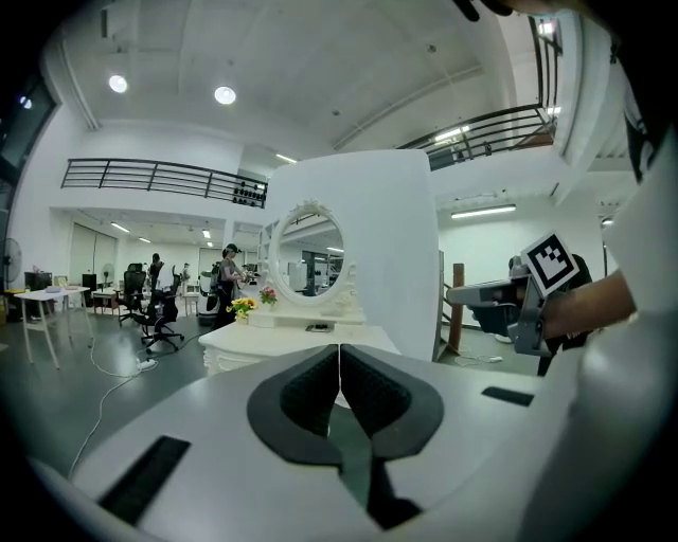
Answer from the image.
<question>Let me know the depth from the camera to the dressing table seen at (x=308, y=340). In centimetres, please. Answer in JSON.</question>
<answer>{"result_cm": 78.2}</answer>
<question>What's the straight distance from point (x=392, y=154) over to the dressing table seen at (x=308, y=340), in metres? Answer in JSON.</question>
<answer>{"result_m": 1.552}</answer>
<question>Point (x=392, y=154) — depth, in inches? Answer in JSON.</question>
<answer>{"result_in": 46.1}</answer>
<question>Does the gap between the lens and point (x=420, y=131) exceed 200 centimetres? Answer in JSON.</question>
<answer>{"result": true}</answer>
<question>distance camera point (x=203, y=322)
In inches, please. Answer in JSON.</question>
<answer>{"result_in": 98.1}</answer>
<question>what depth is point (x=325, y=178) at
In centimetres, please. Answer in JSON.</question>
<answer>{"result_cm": 183.0}</answer>
